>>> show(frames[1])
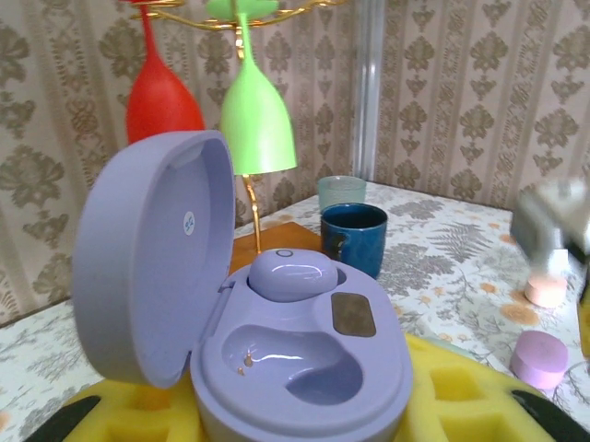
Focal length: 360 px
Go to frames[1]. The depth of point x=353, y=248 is 451 millimeters.
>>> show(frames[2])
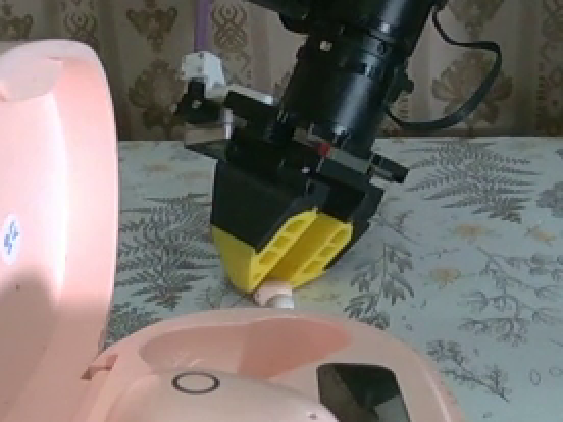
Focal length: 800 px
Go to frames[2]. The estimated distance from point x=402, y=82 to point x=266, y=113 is 80 millimeters.
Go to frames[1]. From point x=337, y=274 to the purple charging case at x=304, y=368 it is 26 millimeters.
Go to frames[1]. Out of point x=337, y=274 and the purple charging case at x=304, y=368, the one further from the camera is point x=337, y=274.
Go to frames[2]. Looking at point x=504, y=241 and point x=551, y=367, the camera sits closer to point x=551, y=367.
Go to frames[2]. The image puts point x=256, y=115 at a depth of 412 millimeters.
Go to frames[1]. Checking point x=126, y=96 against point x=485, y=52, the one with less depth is point x=126, y=96.
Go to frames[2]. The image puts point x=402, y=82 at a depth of 434 millimeters.
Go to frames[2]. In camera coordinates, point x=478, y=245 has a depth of 496 millimeters.
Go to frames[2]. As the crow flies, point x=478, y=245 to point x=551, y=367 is 123 millimeters.
